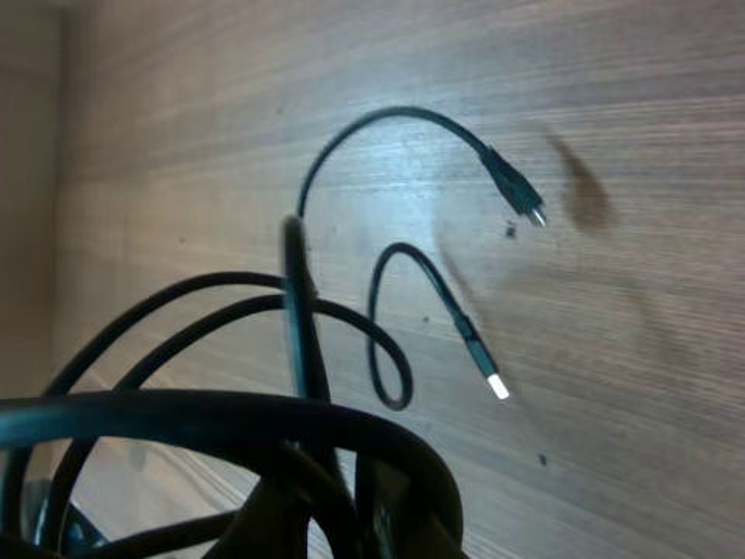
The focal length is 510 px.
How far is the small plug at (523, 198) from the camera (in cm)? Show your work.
Actual size ~ 6.2 cm
Edges: (486, 152), (546, 226)
Apparent size = sqrt((546 - 486)**2 + (226 - 152)**2) = 95 px
Distance = focal length * actual size / apparent size = 510 * 6.2 / 95 = 33.3 cm
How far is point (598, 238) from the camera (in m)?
0.284
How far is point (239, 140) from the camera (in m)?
0.496
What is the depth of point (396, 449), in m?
0.084
